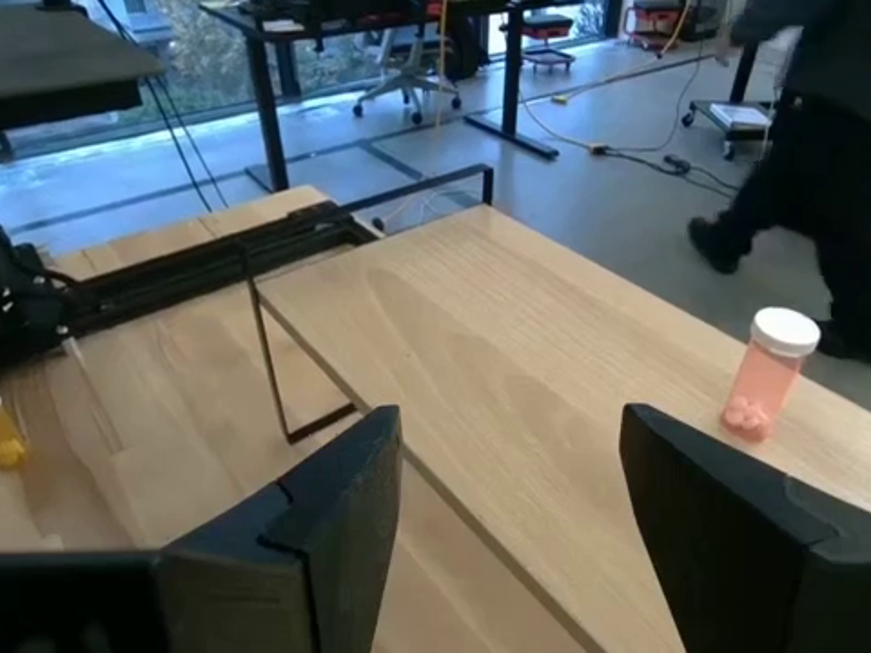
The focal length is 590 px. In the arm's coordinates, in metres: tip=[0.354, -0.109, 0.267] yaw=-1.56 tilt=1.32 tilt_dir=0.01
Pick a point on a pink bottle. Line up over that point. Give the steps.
Pink bottle: at (766, 370)
Spot straight below the gripper: below the image
Error right in the image ≈ 0.123 m
Error up in the image ≈ 0.125 m
Image right, in the arm's axes = (cos(yaw), sin(yaw)) = (cos(-1.56), sin(-1.56)) = (0.011, -1.000)
Image up, in the arm's axes = (-sin(yaw), cos(yaw)) = (1.000, 0.011)
Move = error right · image right + error up · image up = 0.123 · (0.011, -1.000) + 0.125 · (1.000, 0.011) = (0.126, -0.122) m
Goal = tip + move = (0.354, -0.109) + (0.126, -0.122) = (0.480, -0.231) m
Distance to move = √(0.126² + (-0.122)²) = 0.175 m
Lined up already (within 0.02 m)? 0.175 ≥ 0.02, so no
